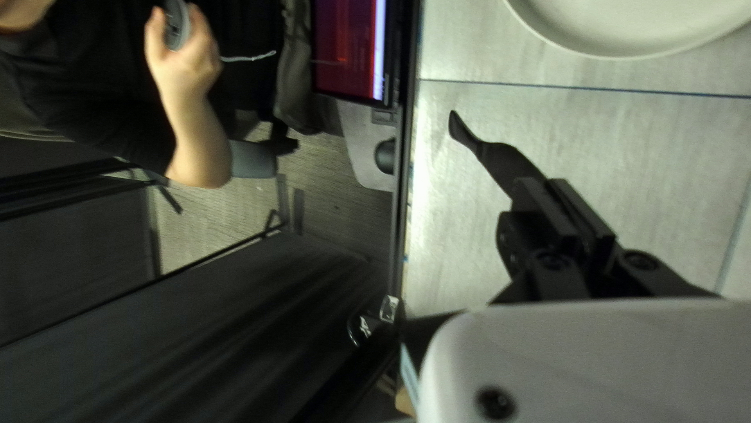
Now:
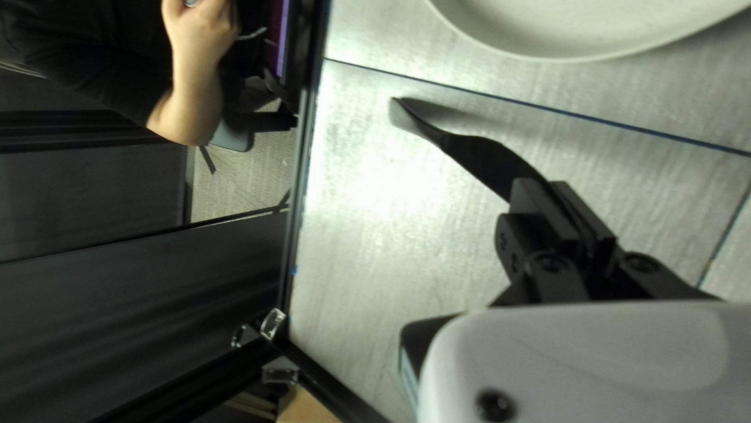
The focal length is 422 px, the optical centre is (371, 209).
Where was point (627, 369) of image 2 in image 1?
on the gripper
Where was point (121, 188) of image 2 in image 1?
[86, 247]
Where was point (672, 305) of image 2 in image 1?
on the gripper
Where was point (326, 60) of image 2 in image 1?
[422, 80]
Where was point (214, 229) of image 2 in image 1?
[215, 264]
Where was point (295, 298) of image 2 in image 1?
[407, 282]
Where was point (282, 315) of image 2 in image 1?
[395, 300]
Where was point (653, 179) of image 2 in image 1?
[707, 123]
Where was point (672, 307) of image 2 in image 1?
on the gripper
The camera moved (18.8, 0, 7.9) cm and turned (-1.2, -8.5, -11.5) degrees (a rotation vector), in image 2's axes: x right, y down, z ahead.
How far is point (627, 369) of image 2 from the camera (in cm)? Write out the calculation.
In image 1: it moves with the camera, so can't triangulate
Depth ~ 7.1 cm
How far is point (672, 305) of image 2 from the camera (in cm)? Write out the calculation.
In image 1: it moves with the camera, so can't triangulate
Depth ~ 8.4 cm
